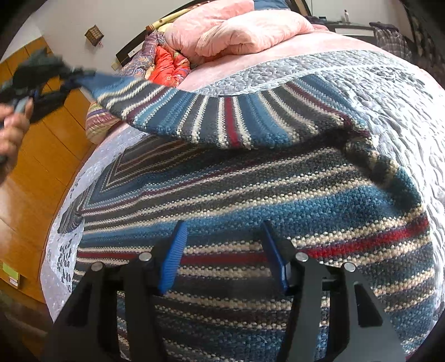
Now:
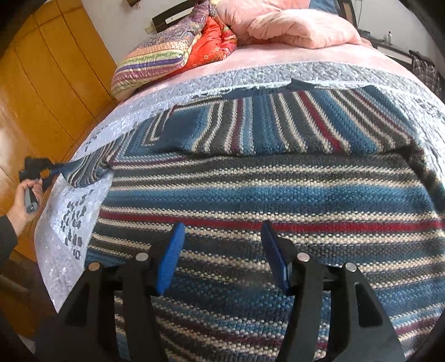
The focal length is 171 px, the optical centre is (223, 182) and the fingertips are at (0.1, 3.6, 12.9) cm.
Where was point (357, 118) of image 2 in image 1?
[277, 112]
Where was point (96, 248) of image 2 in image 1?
[77, 281]
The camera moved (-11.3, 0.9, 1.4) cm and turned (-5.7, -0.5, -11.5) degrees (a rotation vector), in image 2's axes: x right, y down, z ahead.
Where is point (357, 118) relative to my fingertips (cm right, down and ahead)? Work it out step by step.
Same point in image 1: (277, 112)
Lens distortion: too large to triangulate
Depth by eye ≈ 17.1 cm
Right of the camera ≈ 18.7 cm
Down from the camera ≈ -9.0 cm
Offset = (right, down, depth) - fingertips = (18.7, -9.0, 17.1) - (0.1, 3.6, 12.9) = (18.6, -12.6, 4.2) cm
Between the fingers? no
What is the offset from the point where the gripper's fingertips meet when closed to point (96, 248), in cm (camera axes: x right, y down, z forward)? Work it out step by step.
Same point in image 1: (77, 281)
Lens distortion: too large to triangulate
Depth by eye ≈ 19.7 cm
Right of the camera ≈ -19.7 cm
Down from the camera ≈ 10.3 cm
Offset = (right, down, depth) - fingertips = (-19.7, 10.3, 19.7) - (0.1, 3.6, 12.9) = (-19.8, 6.7, 6.8) cm
Between the fingers? no
